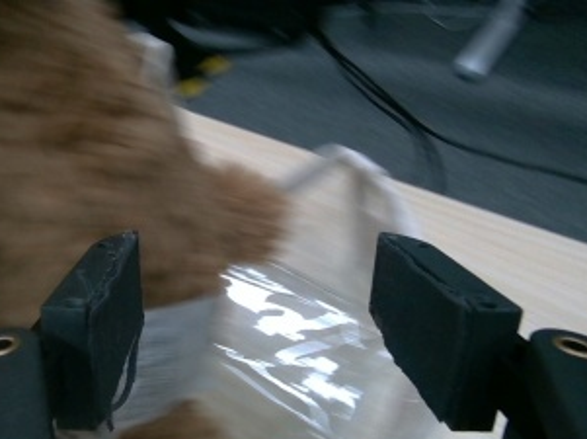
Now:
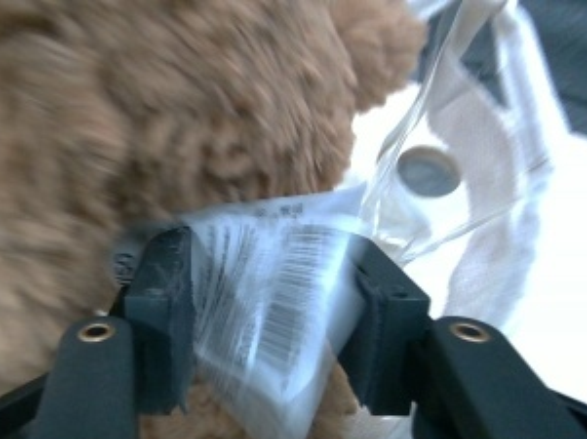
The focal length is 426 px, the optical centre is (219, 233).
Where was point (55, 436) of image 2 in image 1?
on the gripper
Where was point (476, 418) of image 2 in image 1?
on the gripper
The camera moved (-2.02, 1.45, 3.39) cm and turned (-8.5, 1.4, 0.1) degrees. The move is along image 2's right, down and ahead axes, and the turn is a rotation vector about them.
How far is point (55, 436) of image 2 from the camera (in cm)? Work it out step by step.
Match in image 1: it moves with the camera, so can't triangulate
Depth by eye ≈ 5.0 cm
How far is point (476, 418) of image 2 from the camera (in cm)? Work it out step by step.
Match in image 1: it moves with the camera, so can't triangulate
Depth by eye ≈ 5.2 cm
